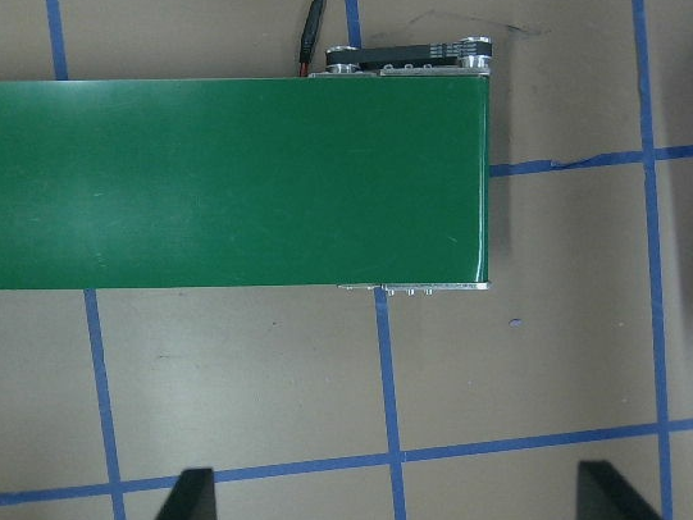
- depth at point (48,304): 0.507 metres.
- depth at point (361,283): 0.439 metres.
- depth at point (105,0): 0.483 metres.
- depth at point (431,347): 0.517 metres.
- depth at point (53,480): 0.523 metres.
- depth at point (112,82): 0.427 metres.
